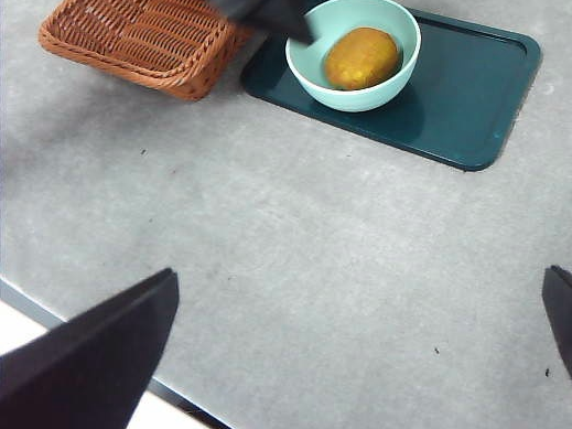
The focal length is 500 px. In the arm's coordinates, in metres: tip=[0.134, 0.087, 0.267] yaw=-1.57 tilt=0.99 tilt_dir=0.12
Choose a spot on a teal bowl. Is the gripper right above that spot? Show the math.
Teal bowl: pixel (335, 17)
Going straight down, the gripper lands at: (424, 427)
Error right in the picture ≈ -0.059 m
Error up in the picture ≈ 0.339 m
Picture right, in the arm's axes = (cos(yaw), sin(yaw)) = (cos(-1.57), sin(-1.57)) = (0.001, -1.000)
Picture up, in the arm's axes = (-sin(yaw), cos(yaw)) = (1.000, 0.001)
Move = error right · picture right + error up · picture up = -0.059 · (0.001, -1.000) + 0.339 · (1.000, 0.001) = (0.339, 0.059) m
Target = tip + move = (0.134, 0.087) + (0.339, 0.059) = (0.473, 0.146) m
Length of the move = √(0.339² + 0.059²) = 0.344 m
Lined up (within 0.02 m)? 0.344 ≥ 0.02, so no
